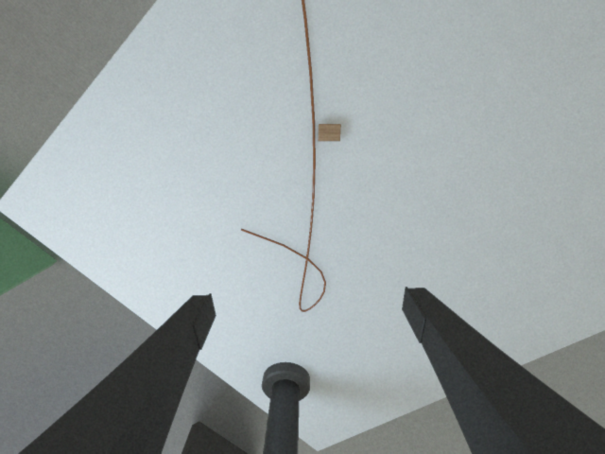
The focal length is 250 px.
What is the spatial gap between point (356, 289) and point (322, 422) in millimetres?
344

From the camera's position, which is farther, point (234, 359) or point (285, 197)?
point (234, 359)

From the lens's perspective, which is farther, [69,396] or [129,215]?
[69,396]

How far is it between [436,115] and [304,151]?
0.524 ft

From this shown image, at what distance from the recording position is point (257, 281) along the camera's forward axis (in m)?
0.397

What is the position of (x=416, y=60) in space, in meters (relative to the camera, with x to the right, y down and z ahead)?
(0.124, -0.182, 0.277)

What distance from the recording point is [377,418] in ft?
1.727

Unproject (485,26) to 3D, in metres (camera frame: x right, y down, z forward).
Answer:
(0.190, -0.209, 0.264)

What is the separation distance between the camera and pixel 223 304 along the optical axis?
41.6cm

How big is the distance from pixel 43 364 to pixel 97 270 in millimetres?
2271

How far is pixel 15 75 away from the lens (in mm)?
1090

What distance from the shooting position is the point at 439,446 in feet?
6.894

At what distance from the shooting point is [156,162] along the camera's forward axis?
1.073 feet

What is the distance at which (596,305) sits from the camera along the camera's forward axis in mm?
401

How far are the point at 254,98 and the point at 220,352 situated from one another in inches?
16.56

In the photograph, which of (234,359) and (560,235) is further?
(234,359)

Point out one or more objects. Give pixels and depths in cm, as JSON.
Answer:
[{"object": "block", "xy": [329, 132], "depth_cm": 29.5}]

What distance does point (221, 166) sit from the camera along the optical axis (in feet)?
1.075
